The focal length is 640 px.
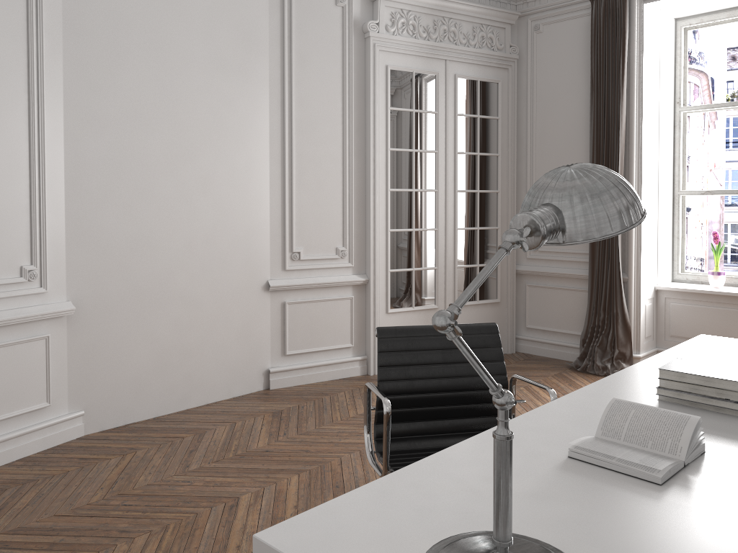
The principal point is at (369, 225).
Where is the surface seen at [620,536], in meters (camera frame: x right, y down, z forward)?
(0.47, 0.58, 1.19)

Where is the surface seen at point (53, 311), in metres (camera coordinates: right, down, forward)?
(-1.77, 0.49, 3.58)

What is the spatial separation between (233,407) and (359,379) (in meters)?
1.09

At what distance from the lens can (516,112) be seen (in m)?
5.87

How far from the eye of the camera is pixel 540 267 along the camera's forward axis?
5.82 m

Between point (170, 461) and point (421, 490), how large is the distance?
8.06 ft

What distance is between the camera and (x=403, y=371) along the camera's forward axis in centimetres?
230

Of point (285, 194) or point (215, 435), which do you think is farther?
point (285, 194)

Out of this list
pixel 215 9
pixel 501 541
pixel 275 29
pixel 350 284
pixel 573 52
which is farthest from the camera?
pixel 573 52

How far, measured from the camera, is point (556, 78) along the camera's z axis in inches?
224

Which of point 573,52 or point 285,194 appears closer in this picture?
point 285,194

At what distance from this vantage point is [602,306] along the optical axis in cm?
531

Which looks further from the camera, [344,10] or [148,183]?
[344,10]

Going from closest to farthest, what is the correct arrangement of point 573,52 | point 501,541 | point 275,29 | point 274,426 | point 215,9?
point 501,541, point 274,426, point 215,9, point 275,29, point 573,52

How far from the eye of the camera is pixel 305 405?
4393mm

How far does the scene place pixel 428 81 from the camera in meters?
5.40

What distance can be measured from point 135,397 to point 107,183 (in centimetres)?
135

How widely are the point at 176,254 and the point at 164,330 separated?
499 millimetres

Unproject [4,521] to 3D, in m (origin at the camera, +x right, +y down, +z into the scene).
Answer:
(-1.58, 1.29, 2.77)

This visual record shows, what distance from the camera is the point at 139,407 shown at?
4.06 meters

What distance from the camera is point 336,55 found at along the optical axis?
5015 millimetres

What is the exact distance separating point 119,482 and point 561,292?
3949mm

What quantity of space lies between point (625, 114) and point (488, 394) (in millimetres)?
3575
